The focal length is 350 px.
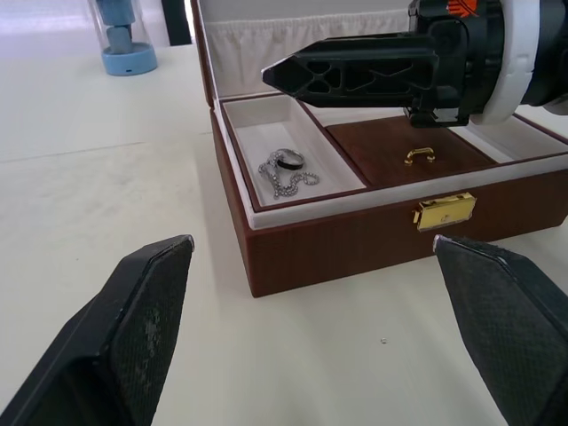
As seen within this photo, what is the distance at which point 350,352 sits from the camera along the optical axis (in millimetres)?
177

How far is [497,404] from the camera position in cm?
7.4

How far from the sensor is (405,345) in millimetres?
179

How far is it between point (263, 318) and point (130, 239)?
0.390 feet

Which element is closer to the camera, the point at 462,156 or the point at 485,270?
the point at 485,270

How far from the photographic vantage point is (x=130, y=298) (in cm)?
6.5

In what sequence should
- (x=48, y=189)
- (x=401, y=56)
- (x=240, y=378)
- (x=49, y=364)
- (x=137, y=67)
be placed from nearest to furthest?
(x=49, y=364)
(x=401, y=56)
(x=240, y=378)
(x=48, y=189)
(x=137, y=67)

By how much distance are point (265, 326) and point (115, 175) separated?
0.696 feet

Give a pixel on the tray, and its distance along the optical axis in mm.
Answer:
[390,151], 218 mm

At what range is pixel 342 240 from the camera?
189 millimetres

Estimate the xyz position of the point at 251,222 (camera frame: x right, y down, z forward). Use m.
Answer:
(-0.017, 0.005, 0.172)

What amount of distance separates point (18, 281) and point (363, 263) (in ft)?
0.711

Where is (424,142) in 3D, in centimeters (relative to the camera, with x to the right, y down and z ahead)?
(9.0, -4.6, 22.5)

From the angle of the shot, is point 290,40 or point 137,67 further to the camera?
point 137,67

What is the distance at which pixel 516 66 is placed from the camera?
0.142m

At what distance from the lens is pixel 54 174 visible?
0.319 m

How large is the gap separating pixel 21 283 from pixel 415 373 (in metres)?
0.237

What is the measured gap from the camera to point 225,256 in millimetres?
233
